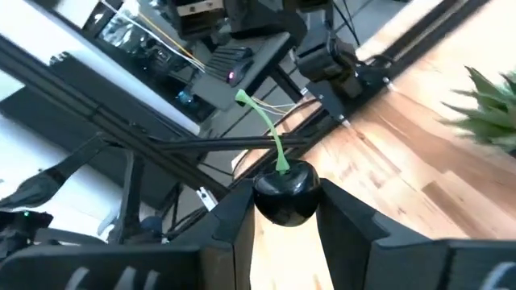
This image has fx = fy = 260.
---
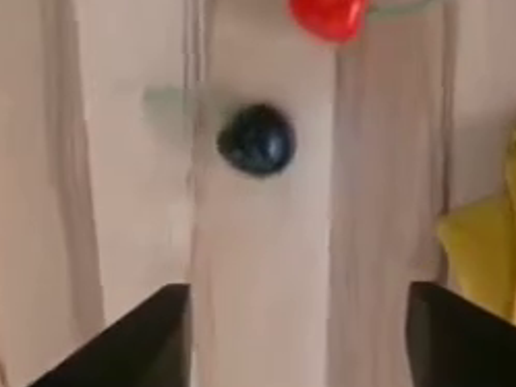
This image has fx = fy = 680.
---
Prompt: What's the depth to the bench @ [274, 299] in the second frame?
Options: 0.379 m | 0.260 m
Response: 0.260 m

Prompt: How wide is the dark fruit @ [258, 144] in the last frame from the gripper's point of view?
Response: 0.025 m

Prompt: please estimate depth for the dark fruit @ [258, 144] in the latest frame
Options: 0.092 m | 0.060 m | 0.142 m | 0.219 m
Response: 0.219 m

